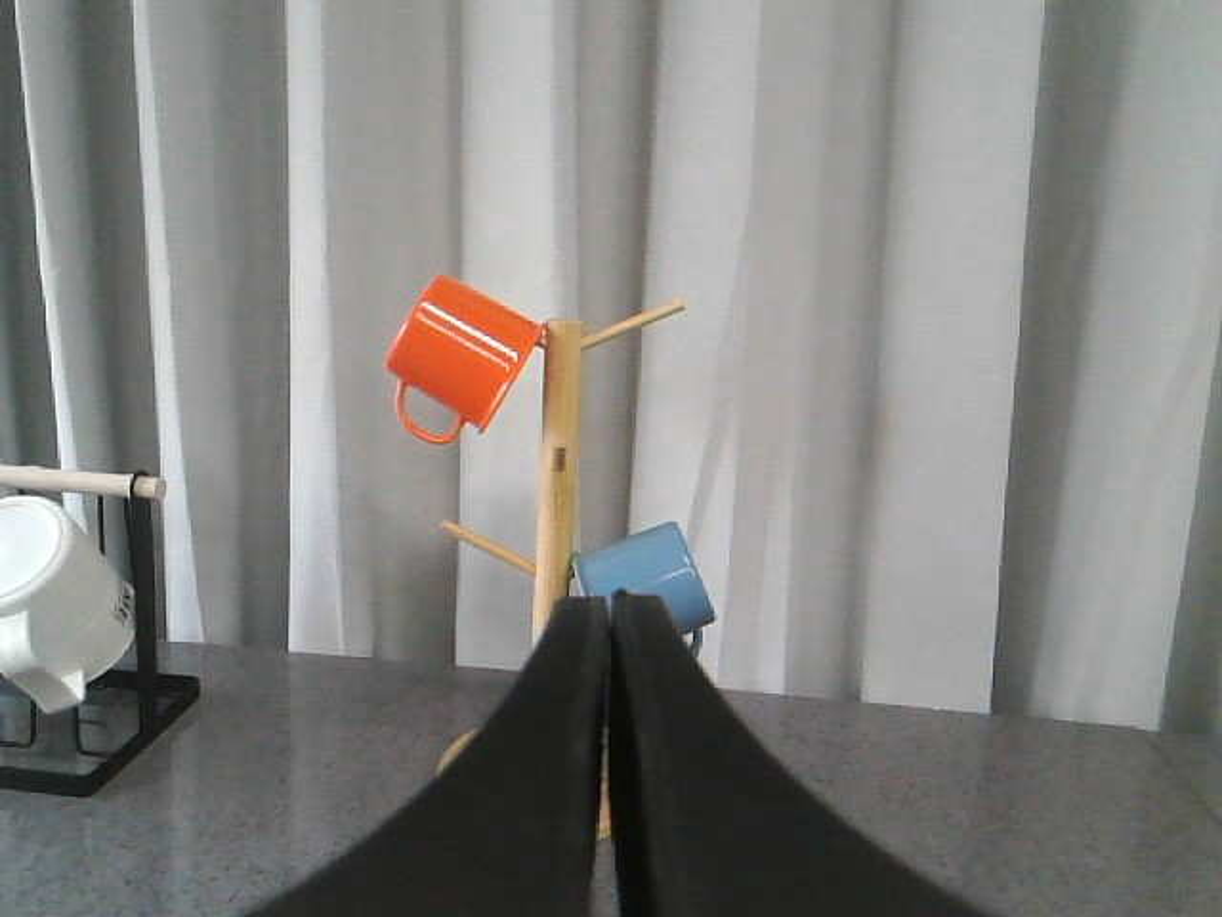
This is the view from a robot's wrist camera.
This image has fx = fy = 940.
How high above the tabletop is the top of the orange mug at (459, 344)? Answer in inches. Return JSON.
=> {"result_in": 11.8}
